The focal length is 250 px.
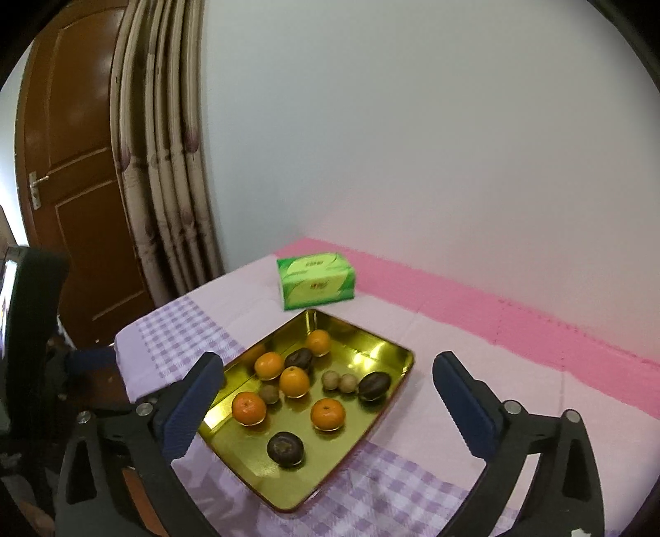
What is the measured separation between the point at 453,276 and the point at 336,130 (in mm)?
438

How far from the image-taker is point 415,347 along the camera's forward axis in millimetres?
363

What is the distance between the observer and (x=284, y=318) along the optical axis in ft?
1.423

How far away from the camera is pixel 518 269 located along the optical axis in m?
0.401

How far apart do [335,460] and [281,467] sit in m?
0.058

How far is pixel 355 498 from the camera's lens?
0.585ft

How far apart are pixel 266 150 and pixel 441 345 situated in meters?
0.733

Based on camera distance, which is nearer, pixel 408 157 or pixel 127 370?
pixel 127 370

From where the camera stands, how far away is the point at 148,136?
746mm

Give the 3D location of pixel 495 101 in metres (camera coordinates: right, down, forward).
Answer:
(0.302, -0.321, 0.296)

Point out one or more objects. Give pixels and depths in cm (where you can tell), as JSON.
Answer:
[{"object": "green tissue box", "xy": [317, 280], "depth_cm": 43.9}, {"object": "brown door", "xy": [74, 174]}, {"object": "shiny gold tray", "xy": [396, 364], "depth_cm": 31.5}]

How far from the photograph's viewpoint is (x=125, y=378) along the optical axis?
0.963 ft

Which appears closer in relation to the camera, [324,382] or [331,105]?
[324,382]

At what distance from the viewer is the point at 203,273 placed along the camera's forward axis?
1.211 meters

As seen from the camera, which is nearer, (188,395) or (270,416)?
(188,395)

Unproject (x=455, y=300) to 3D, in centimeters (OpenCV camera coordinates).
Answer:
(25.2, 4.0, 45.7)

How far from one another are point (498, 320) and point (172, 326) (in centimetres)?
61.0

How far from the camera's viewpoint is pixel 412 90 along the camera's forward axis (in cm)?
38.6
